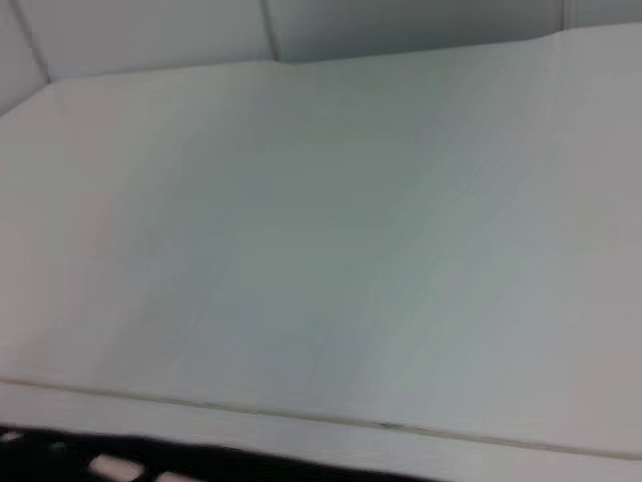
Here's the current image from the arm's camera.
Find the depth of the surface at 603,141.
20.6 inches
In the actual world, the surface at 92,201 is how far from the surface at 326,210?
10.3 inches
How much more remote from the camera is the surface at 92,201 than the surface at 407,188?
4.1 inches
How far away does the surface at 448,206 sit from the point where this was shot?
19.3 inches
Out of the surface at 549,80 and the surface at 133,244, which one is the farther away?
The surface at 549,80
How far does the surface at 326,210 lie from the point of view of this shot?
20.6 inches
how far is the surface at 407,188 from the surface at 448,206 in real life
1.9 inches
